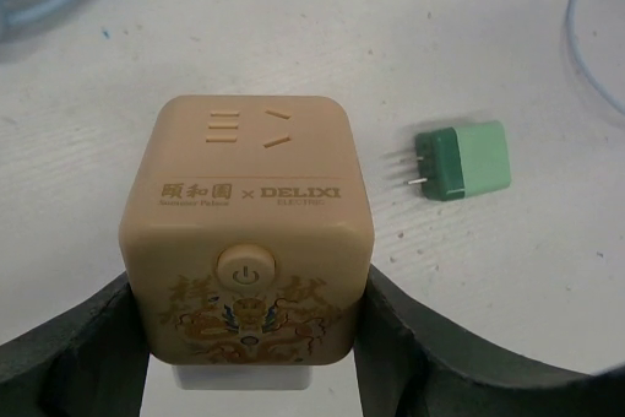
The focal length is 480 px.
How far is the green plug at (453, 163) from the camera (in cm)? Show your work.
Real size ≈ 4.9 cm
Edge pixels: (420, 168), (507, 155)
Size in pixels = √((507 − 420)² + (168 − 155)²) = 88 px
Depth = focal length × real size / size in pixels = 480 × 4.9 / 88 = 26.7 cm
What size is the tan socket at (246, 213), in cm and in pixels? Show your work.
Real size ≈ 7.1 cm
Edge pixels: (246, 97), (246, 362)
Size in pixels = 362 − 97 = 265 px
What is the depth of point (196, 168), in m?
0.110
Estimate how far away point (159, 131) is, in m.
0.125
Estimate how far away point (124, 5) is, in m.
0.258
